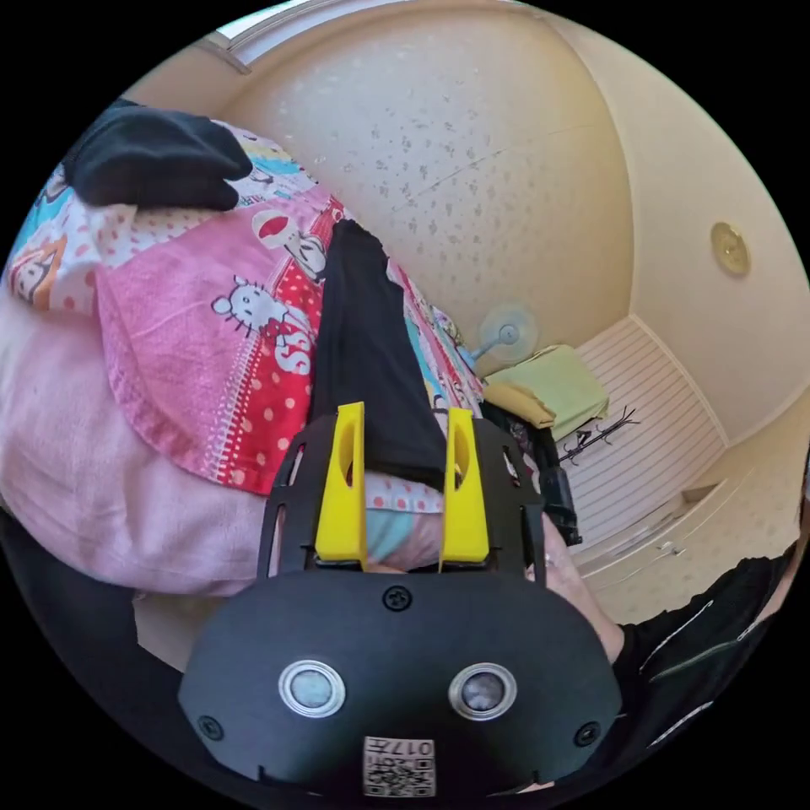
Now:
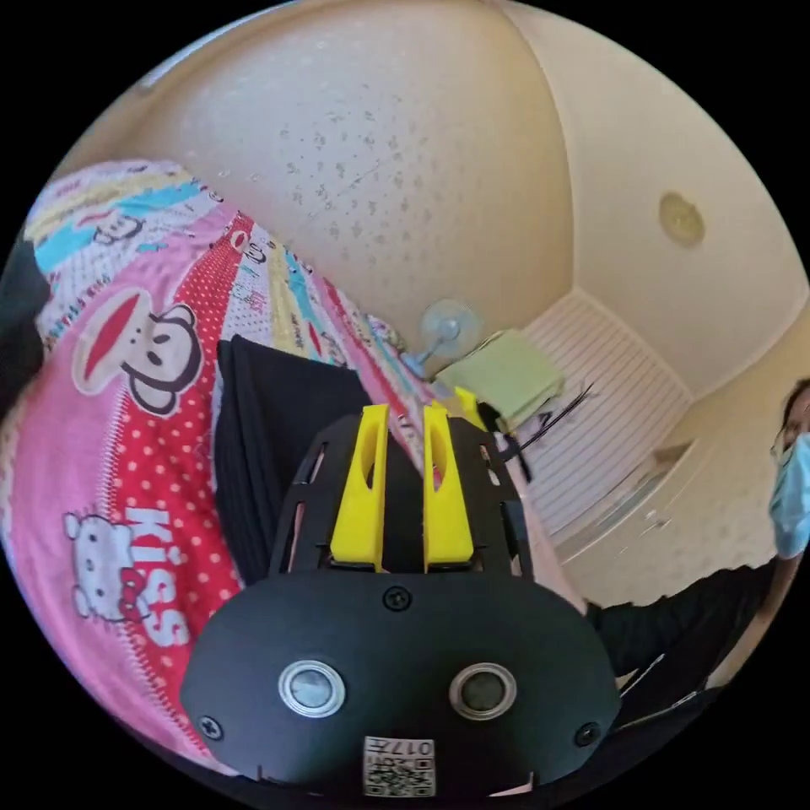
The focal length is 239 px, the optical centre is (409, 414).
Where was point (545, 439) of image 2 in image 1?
[581, 457]
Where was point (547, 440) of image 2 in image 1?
[583, 459]
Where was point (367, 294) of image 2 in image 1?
[435, 287]
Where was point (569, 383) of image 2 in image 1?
[613, 407]
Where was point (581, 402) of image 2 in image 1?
[621, 427]
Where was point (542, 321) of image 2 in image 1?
[595, 342]
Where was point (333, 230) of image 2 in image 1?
[413, 225]
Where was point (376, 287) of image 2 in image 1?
[445, 282]
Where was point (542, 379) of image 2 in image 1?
[587, 397]
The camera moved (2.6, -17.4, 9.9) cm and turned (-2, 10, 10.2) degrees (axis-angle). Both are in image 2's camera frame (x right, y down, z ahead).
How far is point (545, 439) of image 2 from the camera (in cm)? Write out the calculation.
Same point in image 1: (581, 457)
Lens distortion: too large to triangulate
Estimated depth ≈ 227.5 cm
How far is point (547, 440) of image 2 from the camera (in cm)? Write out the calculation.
Same point in image 1: (583, 459)
Lens distortion: too large to triangulate
Estimated depth ≈ 226.5 cm
